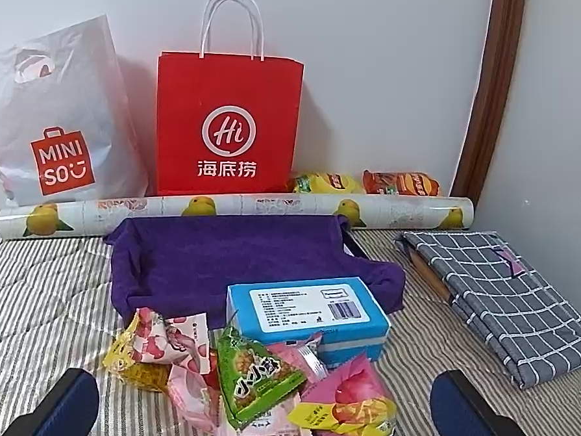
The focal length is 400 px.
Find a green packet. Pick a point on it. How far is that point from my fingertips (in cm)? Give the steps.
Where the fingertips would meet: pixel (264, 362), depth ≈ 13.1 cm
Green packet: pixel (256, 379), depth ≈ 30.6 cm
Forward = object depth - fingertip depth = 30.6 - 13.1 = 17.5 cm
Right of the fingertips ≈ -0.7 cm
Down from the fingertips ≈ 6.1 cm
Total distance = sqrt(forward^2 + right^2 + down^2) = sqrt(17.5^2 + (-0.7)^2 + 6.1^2) = 18.5 cm
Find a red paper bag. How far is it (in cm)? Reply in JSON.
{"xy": [230, 125], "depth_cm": 60.2}
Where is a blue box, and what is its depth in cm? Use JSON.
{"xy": [308, 323], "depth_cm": 38.3}
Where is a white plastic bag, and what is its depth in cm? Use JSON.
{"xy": [58, 125], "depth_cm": 50.4}
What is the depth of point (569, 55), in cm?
52.9
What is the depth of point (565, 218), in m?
0.614
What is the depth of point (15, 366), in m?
0.355
